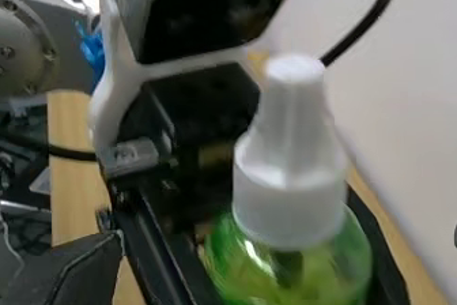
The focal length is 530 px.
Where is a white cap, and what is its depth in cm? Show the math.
Location: (291, 159)
Edges: (236, 149), (345, 155)
Apparent span = √((345 − 236)² + (155 − 149)²) = 109 px
Real span ≈ 2.4 cm
Depth = focal length × real span ÷ apparent span = 530 × 2.4 ÷ 109 = 11.7 cm
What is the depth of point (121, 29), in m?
0.160
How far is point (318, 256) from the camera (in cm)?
12.6
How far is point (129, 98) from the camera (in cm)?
17.8
